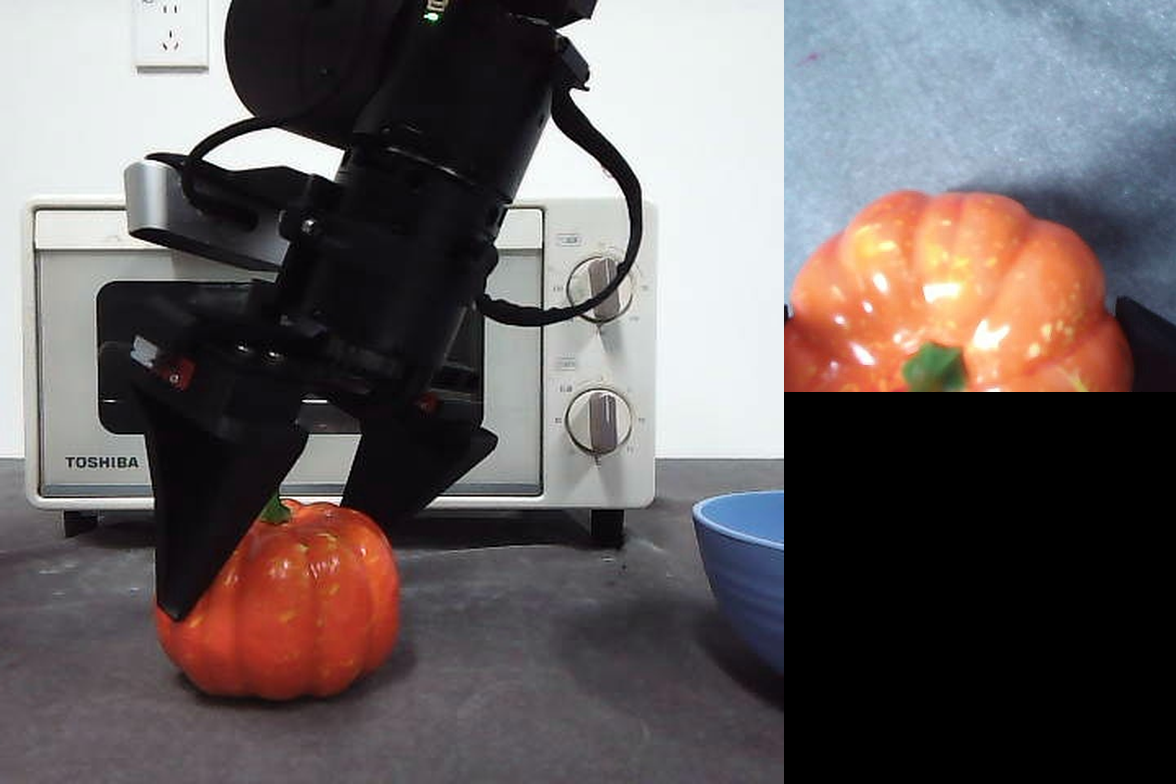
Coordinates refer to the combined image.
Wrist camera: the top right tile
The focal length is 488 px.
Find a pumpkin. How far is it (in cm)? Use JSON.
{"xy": [948, 331], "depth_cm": 9.5}
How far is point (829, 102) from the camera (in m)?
0.155
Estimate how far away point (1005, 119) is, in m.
0.150
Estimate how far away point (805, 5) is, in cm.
15.7
